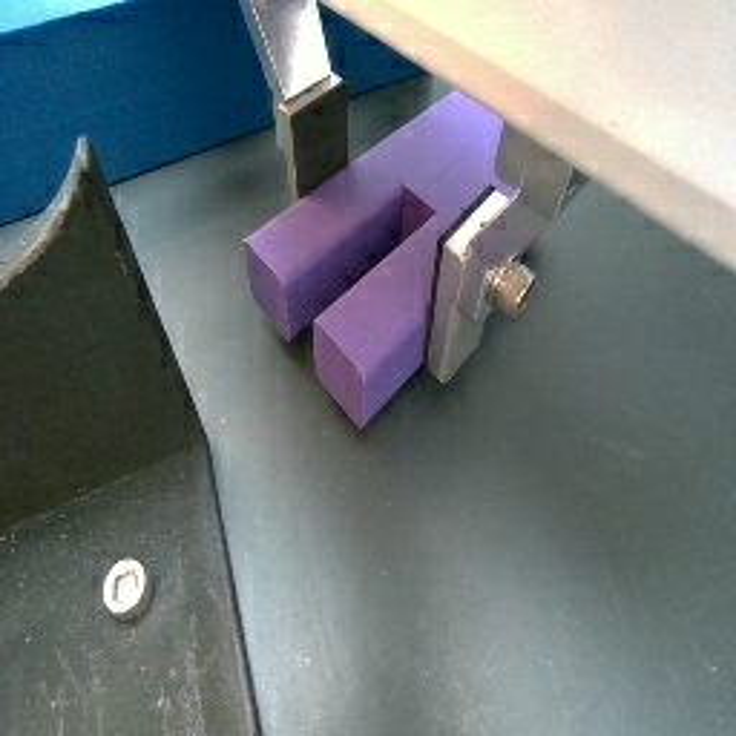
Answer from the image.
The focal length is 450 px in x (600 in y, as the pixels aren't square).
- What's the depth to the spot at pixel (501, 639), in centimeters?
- 11.0 centimeters.
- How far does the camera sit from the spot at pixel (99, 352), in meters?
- 0.094 meters.
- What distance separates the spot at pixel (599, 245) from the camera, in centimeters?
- 17.3 centimeters.
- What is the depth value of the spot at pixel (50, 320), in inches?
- 3.3 inches.
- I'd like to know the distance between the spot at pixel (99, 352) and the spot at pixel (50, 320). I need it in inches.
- 0.4 inches.
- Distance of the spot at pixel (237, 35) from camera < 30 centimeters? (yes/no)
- Yes.
